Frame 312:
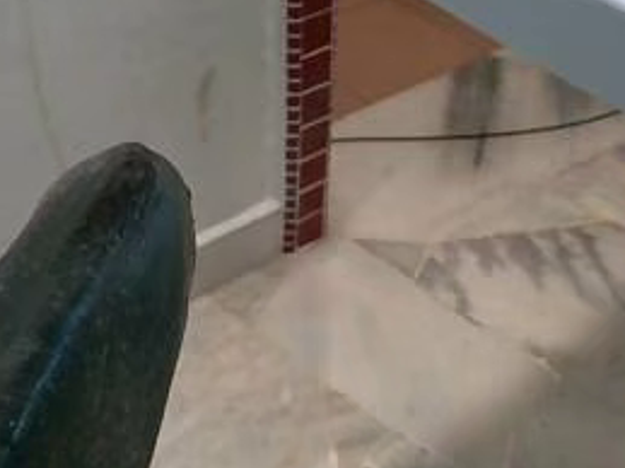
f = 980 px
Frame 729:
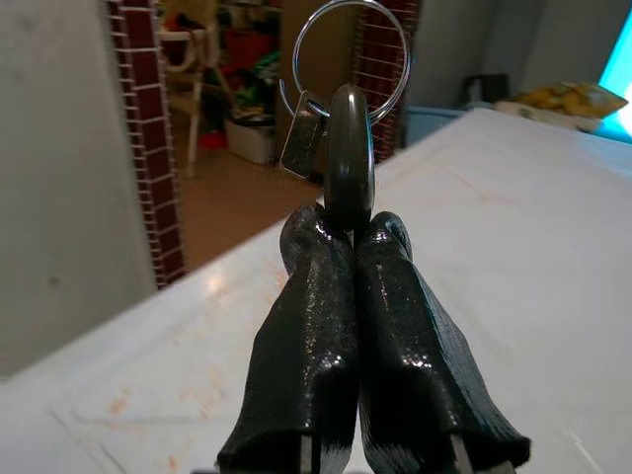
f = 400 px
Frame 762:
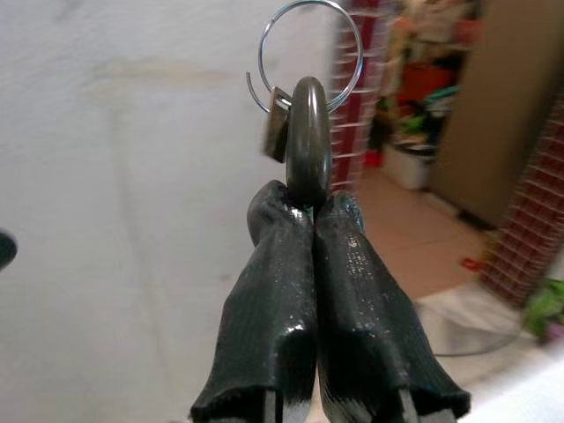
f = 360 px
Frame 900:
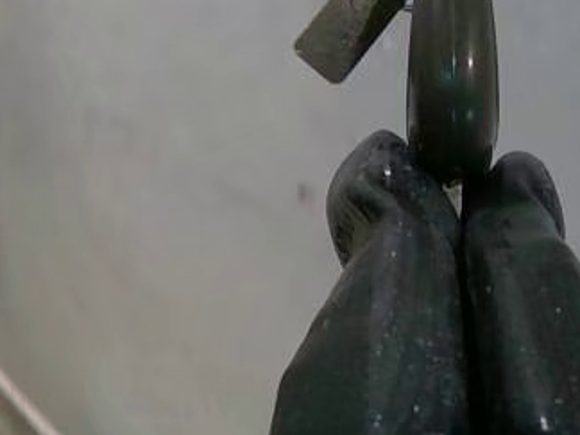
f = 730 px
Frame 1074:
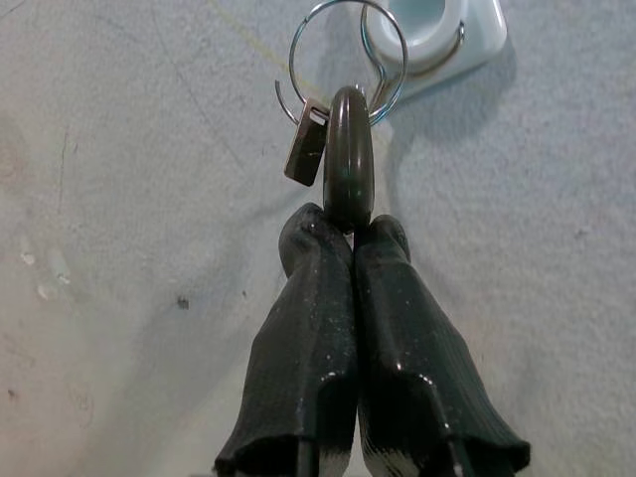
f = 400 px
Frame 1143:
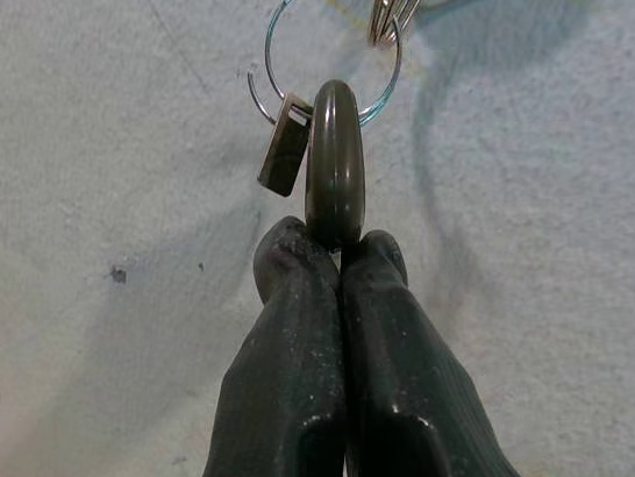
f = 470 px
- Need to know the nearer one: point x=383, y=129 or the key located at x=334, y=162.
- the key located at x=334, y=162
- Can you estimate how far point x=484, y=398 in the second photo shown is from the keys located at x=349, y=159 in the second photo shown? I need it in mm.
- 54 mm
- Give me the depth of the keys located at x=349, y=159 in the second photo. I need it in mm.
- 90 mm
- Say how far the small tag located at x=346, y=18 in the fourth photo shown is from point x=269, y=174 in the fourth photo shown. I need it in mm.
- 436 mm
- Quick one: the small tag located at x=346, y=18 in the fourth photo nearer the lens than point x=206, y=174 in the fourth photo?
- yes
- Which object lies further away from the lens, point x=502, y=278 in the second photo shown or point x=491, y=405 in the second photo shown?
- point x=502, y=278 in the second photo shown
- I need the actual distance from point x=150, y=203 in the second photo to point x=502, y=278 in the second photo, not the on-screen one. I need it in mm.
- 565 mm
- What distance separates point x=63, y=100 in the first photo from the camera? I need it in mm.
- 962 mm
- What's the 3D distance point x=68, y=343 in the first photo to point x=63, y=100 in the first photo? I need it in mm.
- 928 mm
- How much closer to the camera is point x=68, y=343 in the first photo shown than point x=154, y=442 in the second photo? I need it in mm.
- 119 mm
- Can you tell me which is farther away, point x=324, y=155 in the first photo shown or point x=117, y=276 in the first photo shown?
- point x=324, y=155 in the first photo shown
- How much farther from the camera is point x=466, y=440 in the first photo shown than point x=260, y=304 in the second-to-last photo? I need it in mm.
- 872 mm
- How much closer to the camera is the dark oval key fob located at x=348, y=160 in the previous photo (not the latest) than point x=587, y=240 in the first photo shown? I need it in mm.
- 1202 mm
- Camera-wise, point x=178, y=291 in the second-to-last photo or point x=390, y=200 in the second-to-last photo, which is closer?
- point x=390, y=200 in the second-to-last photo
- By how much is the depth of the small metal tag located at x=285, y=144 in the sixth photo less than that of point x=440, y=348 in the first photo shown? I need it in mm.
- 1050 mm
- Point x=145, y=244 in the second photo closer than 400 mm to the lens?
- no
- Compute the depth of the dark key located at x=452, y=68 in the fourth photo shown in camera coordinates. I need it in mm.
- 91 mm
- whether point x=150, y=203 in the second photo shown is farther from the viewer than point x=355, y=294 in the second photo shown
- yes
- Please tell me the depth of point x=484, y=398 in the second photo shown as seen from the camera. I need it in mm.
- 60 mm
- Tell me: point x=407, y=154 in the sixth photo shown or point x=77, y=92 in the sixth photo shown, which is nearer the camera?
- point x=407, y=154 in the sixth photo shown
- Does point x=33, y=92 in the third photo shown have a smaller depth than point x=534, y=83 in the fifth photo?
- no
